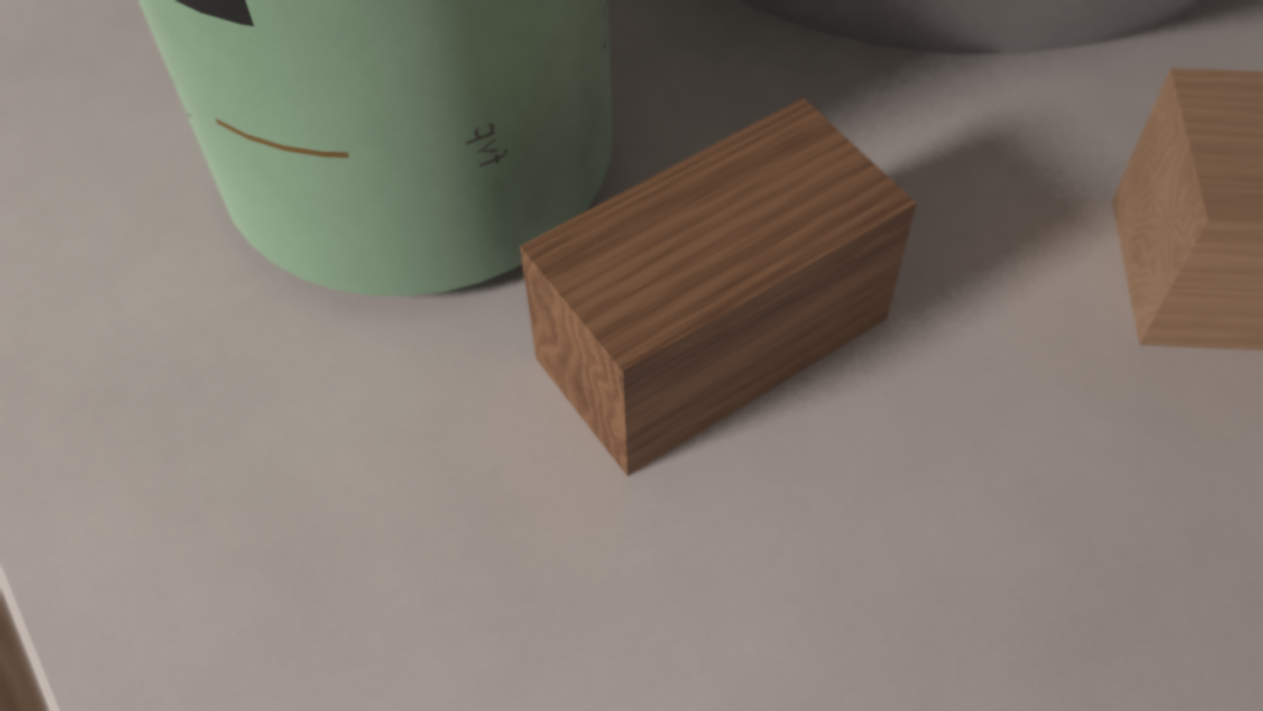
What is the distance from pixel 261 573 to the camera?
23.1 centimetres

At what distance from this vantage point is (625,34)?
311 millimetres

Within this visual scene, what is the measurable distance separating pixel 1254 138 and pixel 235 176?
193 mm

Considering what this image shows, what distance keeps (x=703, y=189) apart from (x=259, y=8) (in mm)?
83

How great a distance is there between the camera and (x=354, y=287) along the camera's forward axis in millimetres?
258

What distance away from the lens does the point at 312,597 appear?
8.99 inches

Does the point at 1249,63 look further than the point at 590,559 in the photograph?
Yes

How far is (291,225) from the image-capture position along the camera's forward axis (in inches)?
9.71

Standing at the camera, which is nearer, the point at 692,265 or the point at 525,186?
the point at 692,265

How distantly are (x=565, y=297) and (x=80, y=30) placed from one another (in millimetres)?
173

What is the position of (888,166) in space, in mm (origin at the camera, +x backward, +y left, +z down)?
(-285, -58, -43)

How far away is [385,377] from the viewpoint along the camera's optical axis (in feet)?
0.837

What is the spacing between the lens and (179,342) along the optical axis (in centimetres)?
26.1

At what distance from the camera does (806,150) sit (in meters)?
0.239

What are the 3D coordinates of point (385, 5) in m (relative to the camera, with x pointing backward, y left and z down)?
(-0.199, 0.039, -0.055)

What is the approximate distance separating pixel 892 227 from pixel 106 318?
16.2 centimetres

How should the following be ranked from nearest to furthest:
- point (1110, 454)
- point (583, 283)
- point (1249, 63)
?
1. point (583, 283)
2. point (1110, 454)
3. point (1249, 63)

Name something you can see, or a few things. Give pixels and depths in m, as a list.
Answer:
- block (714,281): 0.222 m
